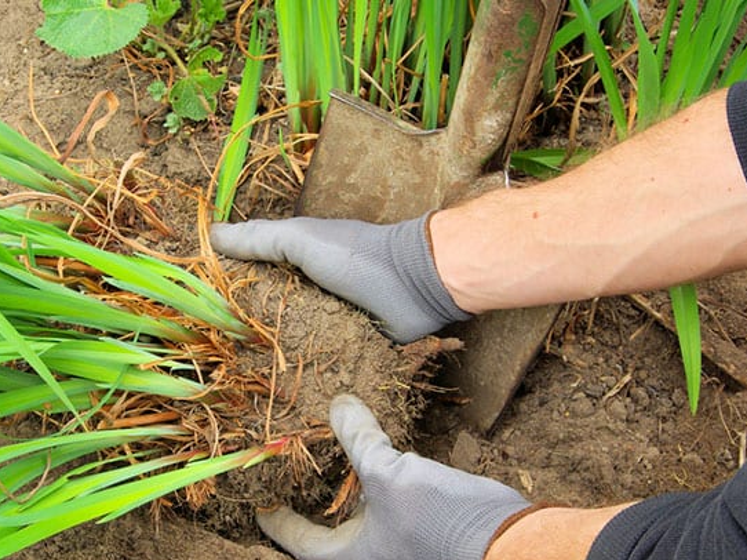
1. What depth would a depth sensor at the camera report for the gray gardening glove at (400, 516)? Answer in a sentence.
The depth is 36.8 inches.
